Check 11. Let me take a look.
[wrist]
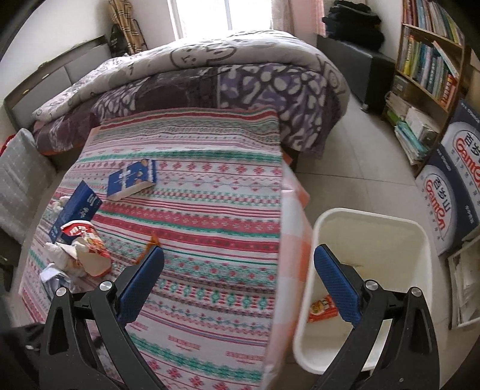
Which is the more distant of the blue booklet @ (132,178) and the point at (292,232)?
the blue booklet @ (132,178)
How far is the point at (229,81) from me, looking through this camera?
39.3 centimeters
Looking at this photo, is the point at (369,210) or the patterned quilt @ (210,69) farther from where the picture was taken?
the point at (369,210)
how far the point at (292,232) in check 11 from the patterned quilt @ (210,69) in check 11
44.6 centimeters
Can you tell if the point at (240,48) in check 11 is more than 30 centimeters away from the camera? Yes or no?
yes
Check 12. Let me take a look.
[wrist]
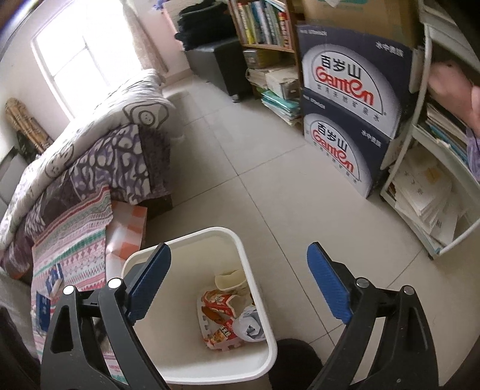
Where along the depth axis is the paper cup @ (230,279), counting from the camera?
40.1 centimeters
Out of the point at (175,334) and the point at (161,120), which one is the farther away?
the point at (161,120)
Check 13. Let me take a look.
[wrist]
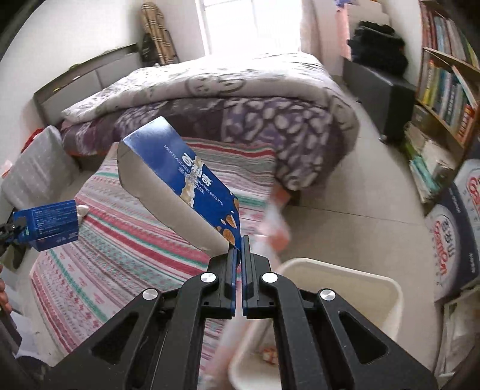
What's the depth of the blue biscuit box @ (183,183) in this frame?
9.3 centimeters
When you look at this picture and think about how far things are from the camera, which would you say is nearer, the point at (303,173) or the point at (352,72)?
the point at (303,173)
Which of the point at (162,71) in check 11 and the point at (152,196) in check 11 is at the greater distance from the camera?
the point at (162,71) in check 11
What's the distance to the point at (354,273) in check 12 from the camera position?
39.4 centimeters
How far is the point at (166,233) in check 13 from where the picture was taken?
31.6 centimeters
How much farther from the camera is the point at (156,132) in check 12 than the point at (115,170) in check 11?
16.7 centimeters
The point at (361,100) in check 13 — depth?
112.9 centimeters
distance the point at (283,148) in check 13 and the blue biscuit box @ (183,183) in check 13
36.6 centimeters
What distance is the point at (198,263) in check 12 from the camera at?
33.2 centimeters
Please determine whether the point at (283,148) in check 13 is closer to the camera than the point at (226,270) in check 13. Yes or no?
no
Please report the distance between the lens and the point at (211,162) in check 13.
43.6 centimeters
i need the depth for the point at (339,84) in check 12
38.4 centimeters
